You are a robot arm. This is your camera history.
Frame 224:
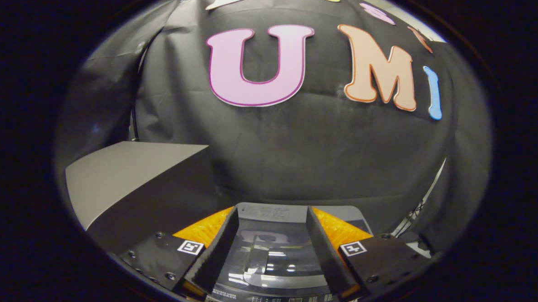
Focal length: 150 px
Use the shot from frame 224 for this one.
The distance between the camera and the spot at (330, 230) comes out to 9.3 cm.
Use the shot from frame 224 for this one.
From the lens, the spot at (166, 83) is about 32.4 cm away.
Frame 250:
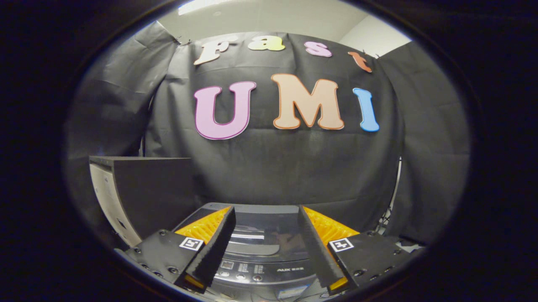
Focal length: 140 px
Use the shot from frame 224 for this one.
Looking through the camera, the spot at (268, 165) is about 38.4 cm away.
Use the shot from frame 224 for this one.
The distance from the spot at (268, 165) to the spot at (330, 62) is 33.8 cm.
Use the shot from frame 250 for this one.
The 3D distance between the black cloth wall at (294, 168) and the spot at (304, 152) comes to 6.1 cm.
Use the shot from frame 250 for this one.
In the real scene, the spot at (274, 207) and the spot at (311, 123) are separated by 30.4 cm, point to point.
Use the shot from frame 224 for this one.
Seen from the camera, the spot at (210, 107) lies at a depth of 34.9 cm.
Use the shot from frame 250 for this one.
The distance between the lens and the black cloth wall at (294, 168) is 39.3 cm.
